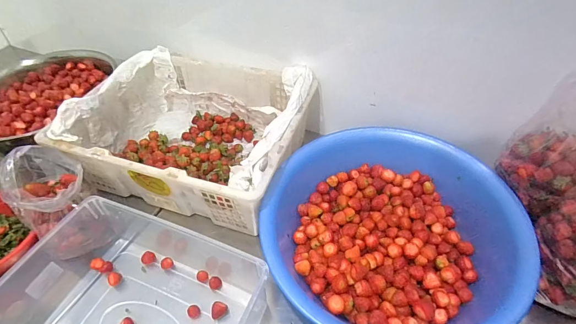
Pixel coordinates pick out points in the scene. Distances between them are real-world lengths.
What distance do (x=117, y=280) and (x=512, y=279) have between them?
2.129 ft

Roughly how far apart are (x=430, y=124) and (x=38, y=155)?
2.624ft

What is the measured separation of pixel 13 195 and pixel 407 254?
689mm

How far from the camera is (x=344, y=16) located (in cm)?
81.3

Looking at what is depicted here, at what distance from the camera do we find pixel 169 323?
1.840ft

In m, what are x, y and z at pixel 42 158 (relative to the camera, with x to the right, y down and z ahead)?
(-0.463, -0.006, 0.639)

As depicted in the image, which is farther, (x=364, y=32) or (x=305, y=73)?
(x=364, y=32)

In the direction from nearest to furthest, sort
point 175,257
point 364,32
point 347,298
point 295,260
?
point 347,298 < point 295,260 < point 175,257 < point 364,32

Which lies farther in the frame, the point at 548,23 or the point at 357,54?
the point at 357,54

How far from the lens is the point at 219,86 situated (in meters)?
0.86

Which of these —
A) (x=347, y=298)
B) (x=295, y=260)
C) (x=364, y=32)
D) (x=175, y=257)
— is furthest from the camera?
(x=364, y=32)

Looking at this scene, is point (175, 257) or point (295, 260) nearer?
point (295, 260)

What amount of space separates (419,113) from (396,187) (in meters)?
0.20

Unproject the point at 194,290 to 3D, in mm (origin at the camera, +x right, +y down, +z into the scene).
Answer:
(-165, 226, 597)

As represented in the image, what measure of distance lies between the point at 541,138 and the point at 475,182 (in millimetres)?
120

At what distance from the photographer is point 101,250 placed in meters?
0.66

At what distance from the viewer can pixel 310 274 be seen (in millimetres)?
551

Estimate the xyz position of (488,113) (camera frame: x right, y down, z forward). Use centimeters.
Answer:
(38.5, -9.3, 65.0)

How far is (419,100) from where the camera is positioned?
0.77m

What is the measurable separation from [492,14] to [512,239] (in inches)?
15.03

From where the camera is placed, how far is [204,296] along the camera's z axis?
58.8 centimetres

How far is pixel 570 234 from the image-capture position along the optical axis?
485mm

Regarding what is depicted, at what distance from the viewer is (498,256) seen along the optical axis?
0.54 m
